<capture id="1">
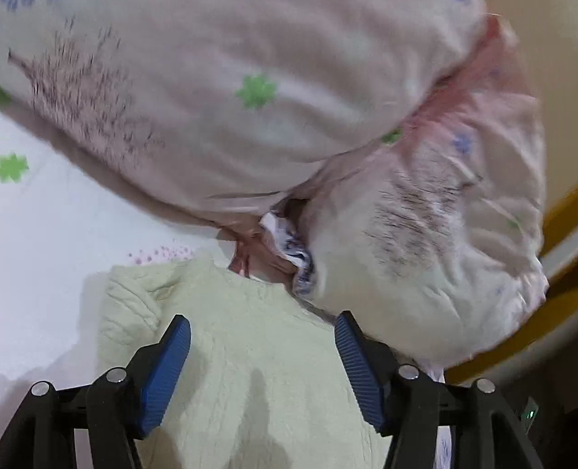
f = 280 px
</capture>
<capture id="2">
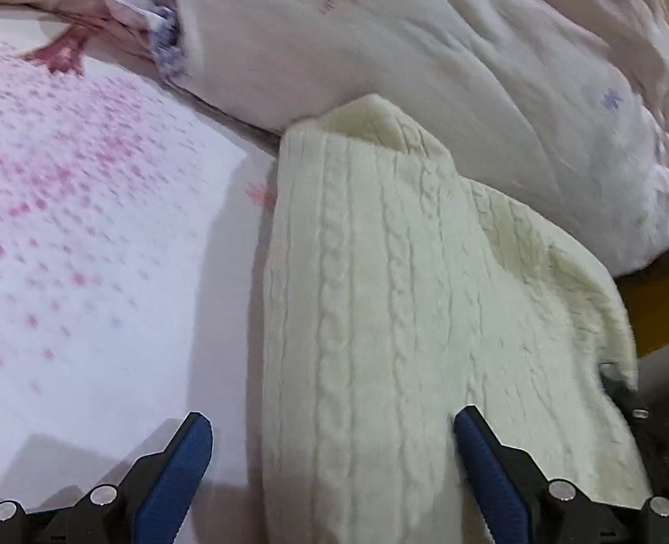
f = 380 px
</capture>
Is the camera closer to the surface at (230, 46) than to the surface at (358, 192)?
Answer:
No.
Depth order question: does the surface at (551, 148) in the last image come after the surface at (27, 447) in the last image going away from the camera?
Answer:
Yes.
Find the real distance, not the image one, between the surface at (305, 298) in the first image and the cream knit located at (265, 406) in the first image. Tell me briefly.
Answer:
Straight line: 13.3 centimetres.
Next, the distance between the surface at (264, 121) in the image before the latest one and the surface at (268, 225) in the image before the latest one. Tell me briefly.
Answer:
Roughly 9.5 centimetres in a straight line.
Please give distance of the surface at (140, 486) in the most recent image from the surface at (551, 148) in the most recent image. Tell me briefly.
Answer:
The distance is about 27.3 centimetres.
